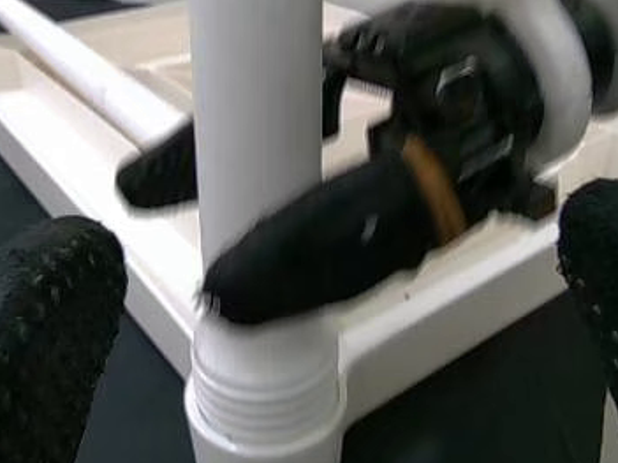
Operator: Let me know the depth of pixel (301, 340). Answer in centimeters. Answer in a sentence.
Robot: In this image, the depth of pixel (301, 340) is roughly 21.5 centimeters.
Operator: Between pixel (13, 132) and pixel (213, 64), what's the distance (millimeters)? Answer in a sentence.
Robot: Pixel (213, 64) lies at a distance from pixel (13, 132) of about 282 millimeters.
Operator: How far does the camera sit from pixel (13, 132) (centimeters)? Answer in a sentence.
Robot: In this image, the depth of pixel (13, 132) is roughly 41.3 centimeters.
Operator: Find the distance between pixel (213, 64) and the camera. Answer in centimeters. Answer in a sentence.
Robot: Pixel (213, 64) sits 17.5 centimeters from the camera.
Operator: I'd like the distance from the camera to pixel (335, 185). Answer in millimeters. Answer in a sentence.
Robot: From where the picture was taken, pixel (335, 185) is about 170 millimeters away.
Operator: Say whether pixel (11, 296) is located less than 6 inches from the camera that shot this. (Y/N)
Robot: Y.
